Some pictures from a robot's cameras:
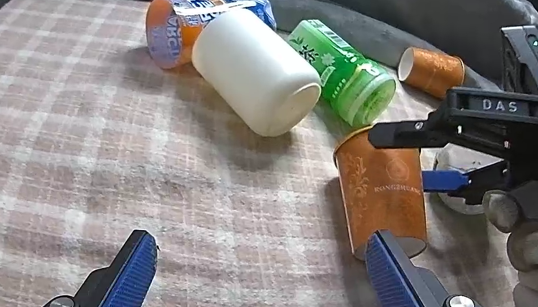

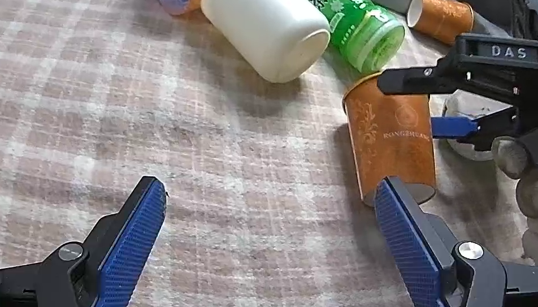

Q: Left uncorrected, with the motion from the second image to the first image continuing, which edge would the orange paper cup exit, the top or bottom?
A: bottom
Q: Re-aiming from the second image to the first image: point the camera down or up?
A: up
